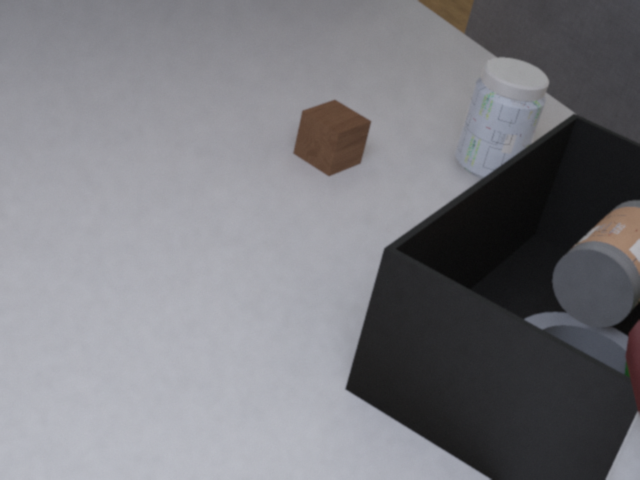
> Distance of the jar at x=501, y=115 from the lens? Spell it out.
one hundred four centimetres
> Farther one, point x=441, y=107 or point x=353, y=298?
point x=441, y=107
> Can you tell how far the block at x=331, y=137 is from the camera? Spell it out.
one hundred two centimetres
> What's the z-distance of point x=583, y=472 from the camera? Spell it out.
seventy-one centimetres
